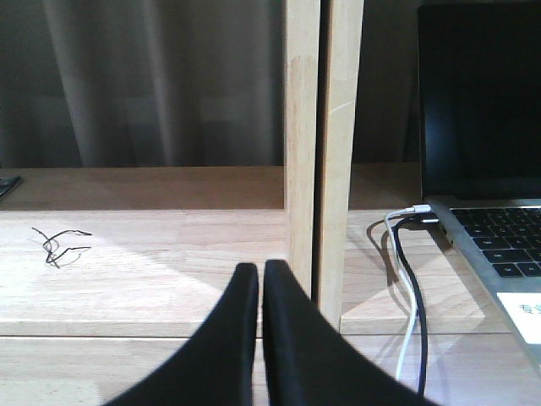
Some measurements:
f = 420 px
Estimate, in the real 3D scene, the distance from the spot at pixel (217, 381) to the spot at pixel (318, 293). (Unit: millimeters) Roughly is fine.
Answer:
271 millimeters.
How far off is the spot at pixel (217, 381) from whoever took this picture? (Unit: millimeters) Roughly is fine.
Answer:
64 millimeters.
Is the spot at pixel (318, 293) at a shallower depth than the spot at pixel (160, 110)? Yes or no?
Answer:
Yes.
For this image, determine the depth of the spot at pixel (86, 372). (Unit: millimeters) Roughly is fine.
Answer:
359 millimeters.
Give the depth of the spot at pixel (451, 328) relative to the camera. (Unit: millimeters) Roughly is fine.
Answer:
332 millimeters.
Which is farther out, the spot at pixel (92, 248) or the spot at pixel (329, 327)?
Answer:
The spot at pixel (92, 248).
